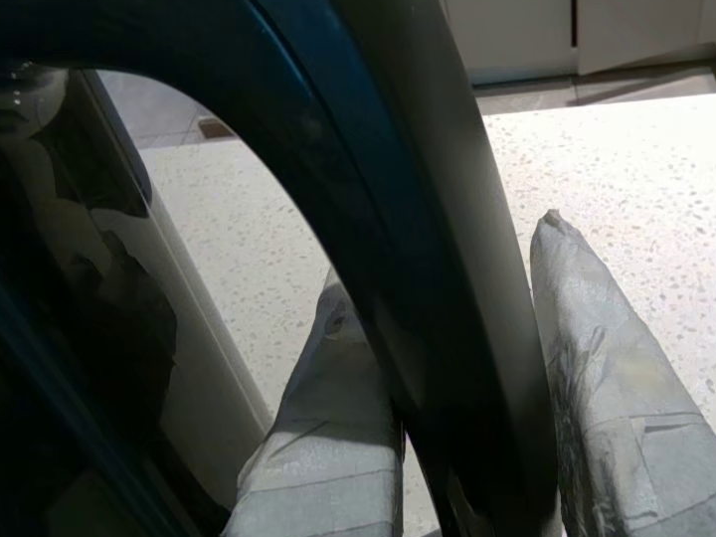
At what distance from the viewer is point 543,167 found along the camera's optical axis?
409 mm

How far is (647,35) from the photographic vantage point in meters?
1.477

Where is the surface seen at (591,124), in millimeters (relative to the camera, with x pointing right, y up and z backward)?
(160, 99, -429)

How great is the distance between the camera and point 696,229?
34.9 cm

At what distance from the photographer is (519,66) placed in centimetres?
152.6

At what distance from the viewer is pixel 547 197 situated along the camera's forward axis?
0.392 m

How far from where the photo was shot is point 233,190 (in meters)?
0.470

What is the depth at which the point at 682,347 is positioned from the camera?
1.005 feet

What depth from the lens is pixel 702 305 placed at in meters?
0.318

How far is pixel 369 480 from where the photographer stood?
76mm
